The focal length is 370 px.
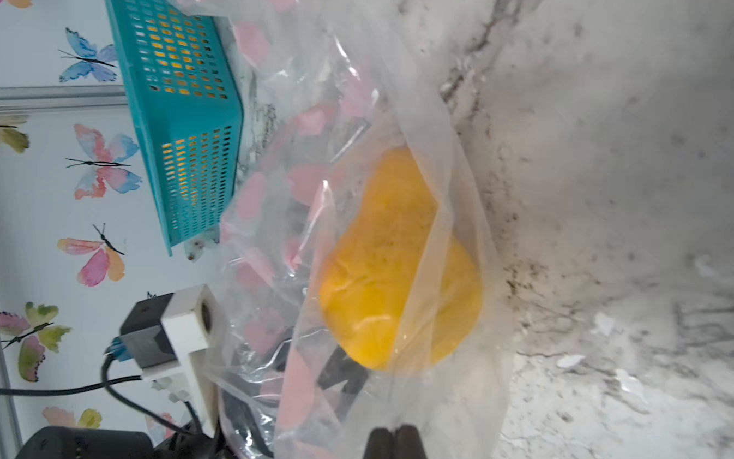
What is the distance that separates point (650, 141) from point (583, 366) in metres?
0.08

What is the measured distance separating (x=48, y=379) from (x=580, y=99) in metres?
0.89

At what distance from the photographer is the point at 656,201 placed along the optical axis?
0.10 m

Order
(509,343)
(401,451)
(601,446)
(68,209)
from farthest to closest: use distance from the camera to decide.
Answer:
(68,209)
(509,343)
(601,446)
(401,451)

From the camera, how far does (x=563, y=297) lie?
0.432 ft

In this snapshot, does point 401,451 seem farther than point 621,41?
No

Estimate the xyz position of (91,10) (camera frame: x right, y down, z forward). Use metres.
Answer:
(-0.438, -0.325, 0.616)

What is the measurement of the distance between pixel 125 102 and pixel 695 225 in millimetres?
945

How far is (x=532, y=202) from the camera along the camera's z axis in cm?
13.5

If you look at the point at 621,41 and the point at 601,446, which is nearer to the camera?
the point at 621,41

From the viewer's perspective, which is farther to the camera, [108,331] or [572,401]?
[108,331]

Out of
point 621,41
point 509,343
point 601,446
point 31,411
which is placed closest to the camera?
point 621,41

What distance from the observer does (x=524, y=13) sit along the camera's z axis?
124mm

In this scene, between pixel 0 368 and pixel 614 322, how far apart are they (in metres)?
0.85

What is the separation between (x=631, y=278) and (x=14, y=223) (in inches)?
36.26

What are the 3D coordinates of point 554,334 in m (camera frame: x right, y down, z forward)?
(0.073, 0.038, 0.138)

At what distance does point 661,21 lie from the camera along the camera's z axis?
92 millimetres

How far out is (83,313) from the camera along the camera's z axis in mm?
709

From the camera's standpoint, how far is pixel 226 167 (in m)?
0.51

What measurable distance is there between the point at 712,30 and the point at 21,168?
954 mm

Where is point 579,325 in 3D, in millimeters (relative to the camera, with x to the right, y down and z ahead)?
(77, 33, 129)

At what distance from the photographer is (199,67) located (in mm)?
423

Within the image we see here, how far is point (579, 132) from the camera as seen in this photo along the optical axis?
0.12 metres
